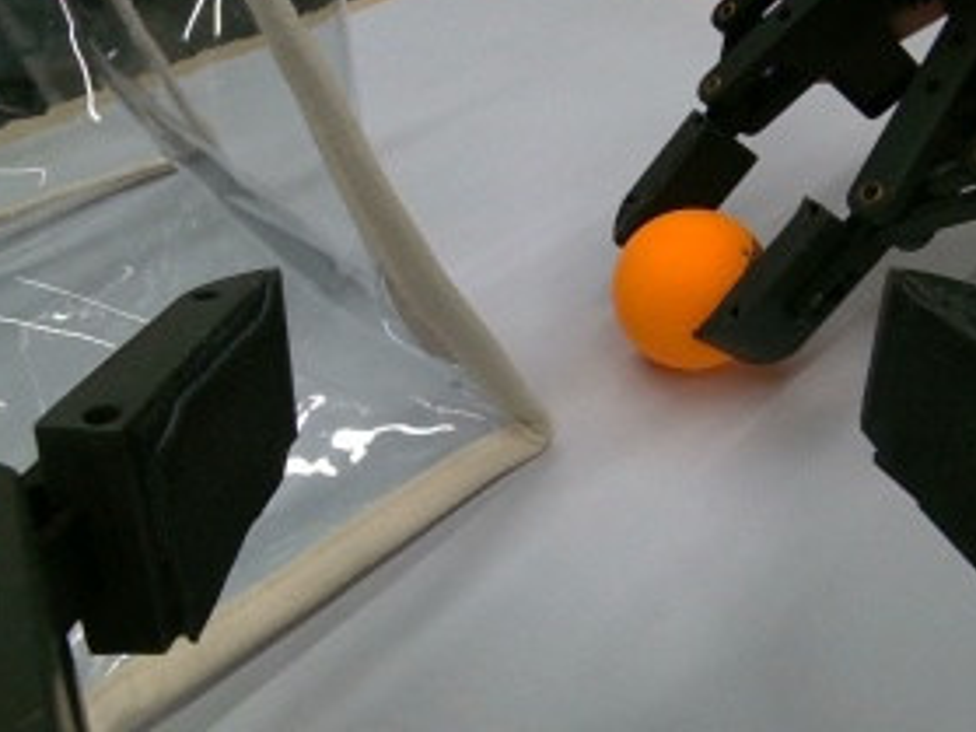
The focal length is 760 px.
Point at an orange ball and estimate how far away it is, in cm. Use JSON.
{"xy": [683, 257], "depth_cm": 17.6}
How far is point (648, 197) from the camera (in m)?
0.203
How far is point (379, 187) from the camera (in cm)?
14.7
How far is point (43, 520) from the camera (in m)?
0.067
